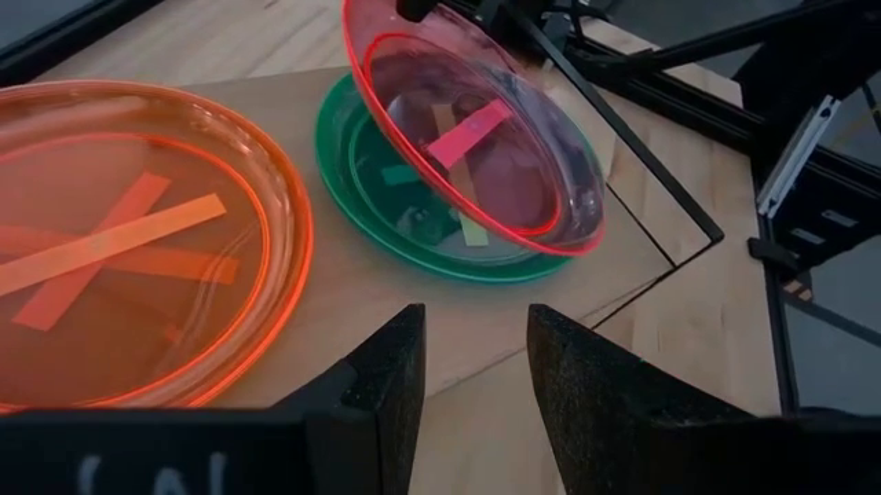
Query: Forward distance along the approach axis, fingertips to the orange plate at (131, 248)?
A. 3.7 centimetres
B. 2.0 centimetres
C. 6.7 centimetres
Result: C
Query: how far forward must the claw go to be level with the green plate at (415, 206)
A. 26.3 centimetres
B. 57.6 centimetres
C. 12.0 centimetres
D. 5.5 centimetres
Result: C
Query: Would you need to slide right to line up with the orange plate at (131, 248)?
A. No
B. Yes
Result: A
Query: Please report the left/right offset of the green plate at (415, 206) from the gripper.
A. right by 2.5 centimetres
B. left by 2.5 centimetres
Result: B
